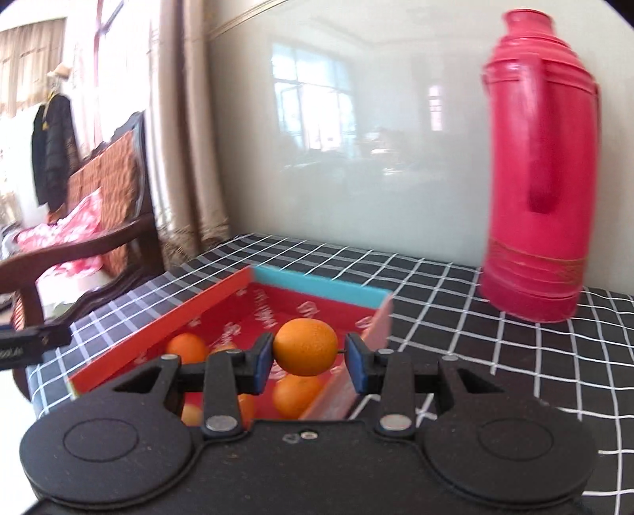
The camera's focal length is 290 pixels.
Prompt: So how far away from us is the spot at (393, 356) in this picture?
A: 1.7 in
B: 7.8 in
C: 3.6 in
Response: C: 3.6 in

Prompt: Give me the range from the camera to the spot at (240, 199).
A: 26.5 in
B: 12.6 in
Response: A: 26.5 in

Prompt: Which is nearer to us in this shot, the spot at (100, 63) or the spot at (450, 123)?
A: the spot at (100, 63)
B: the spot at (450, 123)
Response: B: the spot at (450, 123)

